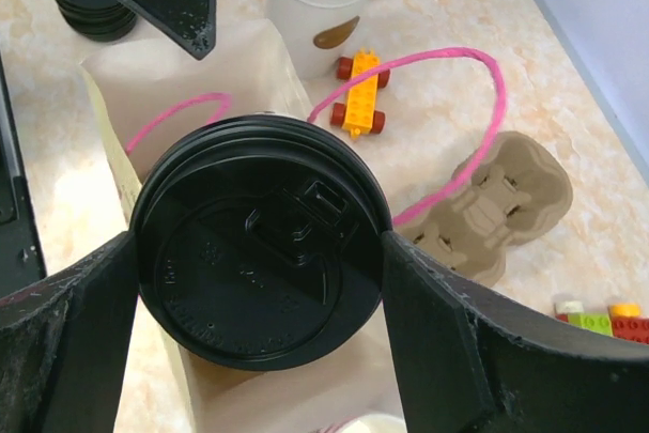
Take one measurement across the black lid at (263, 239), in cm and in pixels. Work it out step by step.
Real size ≈ 8.1 cm
Edges: (247, 116), (280, 368)
Size in pixels = √((280 - 247)² + (368 - 116)²) = 254 px
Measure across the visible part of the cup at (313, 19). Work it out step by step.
Real size ≈ 9.8 cm
Edges: (266, 2), (352, 33)
Size in pixels = √((352 - 266)² + (33 - 2)²) = 91 px
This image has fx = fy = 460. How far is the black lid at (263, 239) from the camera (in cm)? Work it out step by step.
Depth = focal length · real size / size in pixels = 460 · 8.1 / 254 = 14.7 cm
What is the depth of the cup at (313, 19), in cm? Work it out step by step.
Depth = focal length · real size / size in pixels = 460 · 9.8 / 91 = 49.5 cm
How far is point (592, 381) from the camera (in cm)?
5.1
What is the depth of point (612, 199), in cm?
56.4
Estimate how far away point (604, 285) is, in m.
0.527
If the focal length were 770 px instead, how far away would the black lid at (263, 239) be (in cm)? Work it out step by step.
Depth = focal length · real size / size in pixels = 770 · 8.1 / 254 = 24.6 cm
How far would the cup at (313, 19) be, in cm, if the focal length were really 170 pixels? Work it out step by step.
Depth = focal length · real size / size in pixels = 170 · 9.8 / 91 = 18.3 cm
